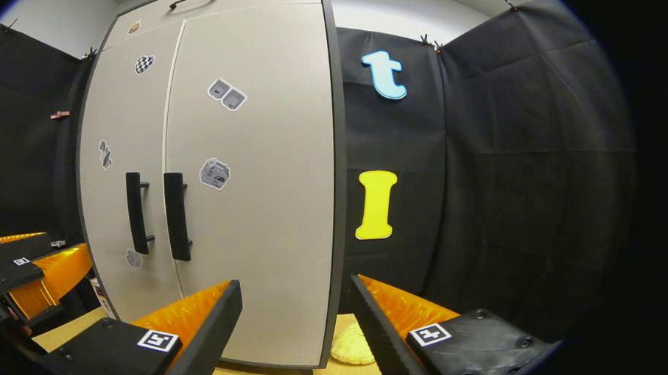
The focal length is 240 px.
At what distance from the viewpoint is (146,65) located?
0.263m

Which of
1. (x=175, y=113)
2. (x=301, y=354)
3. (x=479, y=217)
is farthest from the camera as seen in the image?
(x=479, y=217)

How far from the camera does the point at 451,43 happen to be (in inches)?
34.19

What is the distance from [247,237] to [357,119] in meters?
0.769

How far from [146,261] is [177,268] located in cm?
6.8

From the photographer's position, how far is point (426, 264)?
1043mm

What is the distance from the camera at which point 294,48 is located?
0.301 metres

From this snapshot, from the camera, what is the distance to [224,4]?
27.5 centimetres

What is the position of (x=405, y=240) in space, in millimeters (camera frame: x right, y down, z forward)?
(328, 266, 1013)

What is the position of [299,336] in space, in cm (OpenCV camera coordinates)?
(-4.7, 31.0, 35.0)

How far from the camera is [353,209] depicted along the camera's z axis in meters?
0.962

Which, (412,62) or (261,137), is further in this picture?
(412,62)

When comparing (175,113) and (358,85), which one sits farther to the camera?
(358,85)

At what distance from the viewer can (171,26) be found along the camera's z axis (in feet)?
0.859

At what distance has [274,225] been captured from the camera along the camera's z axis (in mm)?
320

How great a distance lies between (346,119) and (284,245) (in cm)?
73.7

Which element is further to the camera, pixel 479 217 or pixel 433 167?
pixel 433 167

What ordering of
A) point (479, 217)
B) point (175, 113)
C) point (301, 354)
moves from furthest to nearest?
point (479, 217) → point (301, 354) → point (175, 113)

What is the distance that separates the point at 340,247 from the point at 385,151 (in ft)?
2.338

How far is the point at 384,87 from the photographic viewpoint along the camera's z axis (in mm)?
941

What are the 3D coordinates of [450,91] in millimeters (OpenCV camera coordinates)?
(587, -503, 960)

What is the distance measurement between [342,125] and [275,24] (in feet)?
0.744

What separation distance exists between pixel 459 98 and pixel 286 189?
0.993 m
